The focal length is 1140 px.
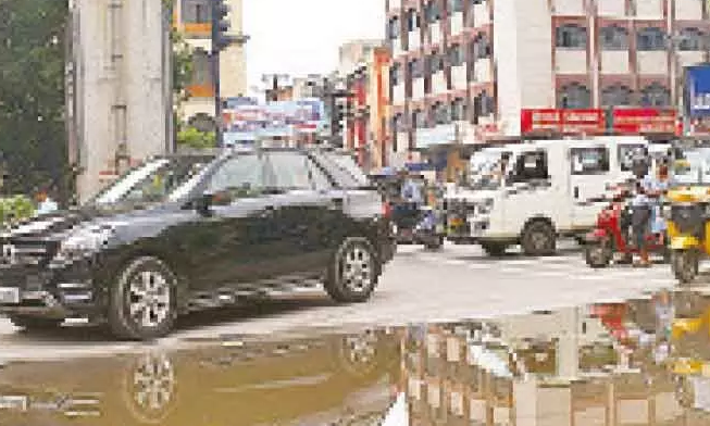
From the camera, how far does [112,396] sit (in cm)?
723

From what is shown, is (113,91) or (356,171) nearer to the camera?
(356,171)

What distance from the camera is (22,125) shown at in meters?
34.5

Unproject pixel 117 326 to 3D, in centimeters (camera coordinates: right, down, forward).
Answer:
(-209, 100, 1004)

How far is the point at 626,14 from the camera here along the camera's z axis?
170 feet

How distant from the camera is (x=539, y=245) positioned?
2001 centimetres

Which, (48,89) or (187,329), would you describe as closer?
(187,329)

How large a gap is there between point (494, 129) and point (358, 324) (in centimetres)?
4075

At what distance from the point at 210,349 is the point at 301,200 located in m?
3.02

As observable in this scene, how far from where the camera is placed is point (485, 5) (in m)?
51.7

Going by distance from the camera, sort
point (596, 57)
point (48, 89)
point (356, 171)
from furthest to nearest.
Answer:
point (596, 57) → point (48, 89) → point (356, 171)

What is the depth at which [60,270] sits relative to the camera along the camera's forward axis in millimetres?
9886

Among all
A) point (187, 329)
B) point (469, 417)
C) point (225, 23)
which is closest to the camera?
point (469, 417)

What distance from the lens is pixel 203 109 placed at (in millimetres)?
58853

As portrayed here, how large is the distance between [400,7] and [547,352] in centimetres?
5337

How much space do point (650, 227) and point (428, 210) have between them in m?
7.83

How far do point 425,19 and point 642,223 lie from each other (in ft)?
139

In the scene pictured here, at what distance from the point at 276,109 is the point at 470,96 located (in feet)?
45.0

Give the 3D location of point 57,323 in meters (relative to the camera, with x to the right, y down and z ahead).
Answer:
(-3.05, 1.13, 11.69)

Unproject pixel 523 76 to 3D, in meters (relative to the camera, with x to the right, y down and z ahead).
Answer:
(7.39, -5.99, 49.63)

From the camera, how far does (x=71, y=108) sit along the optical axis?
1551cm

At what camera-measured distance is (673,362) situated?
24.4 ft
